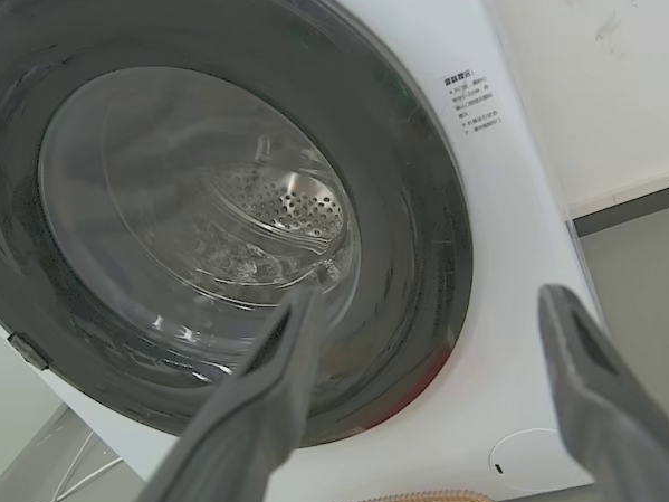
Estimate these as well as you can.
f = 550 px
The distance from the camera to the spot at 316,254 comes out to 22.9 inches.
Of the spot at 648,466 and the spot at 512,489, the lower depth value goes to the spot at 648,466.
Given the spot at 51,428 and the spot at 398,262, the farther one from the lens is the spot at 51,428.
The spot at 49,438 appears at a camera distance of 57.0 inches.
Taking depth into account, the spot at 316,254 and the spot at 648,466 are 20.4 inches apart.
